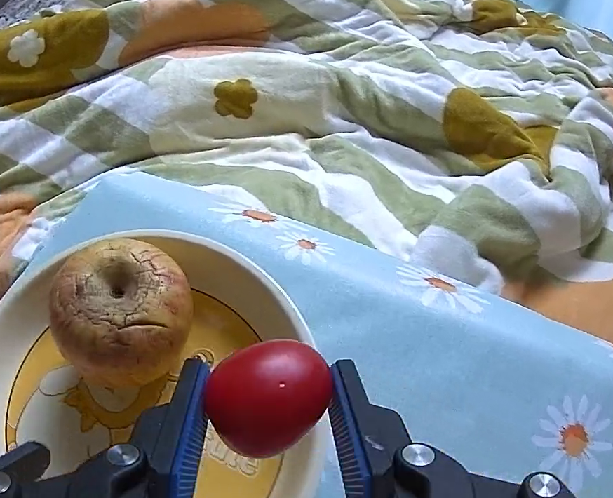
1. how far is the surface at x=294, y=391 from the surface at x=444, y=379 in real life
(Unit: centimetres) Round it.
14 cm
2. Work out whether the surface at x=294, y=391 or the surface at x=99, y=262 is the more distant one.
the surface at x=99, y=262
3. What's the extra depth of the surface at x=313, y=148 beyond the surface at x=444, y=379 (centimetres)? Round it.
36 cm
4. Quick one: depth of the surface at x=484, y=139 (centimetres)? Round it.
53 cm
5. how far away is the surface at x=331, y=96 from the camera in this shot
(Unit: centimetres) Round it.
58 cm
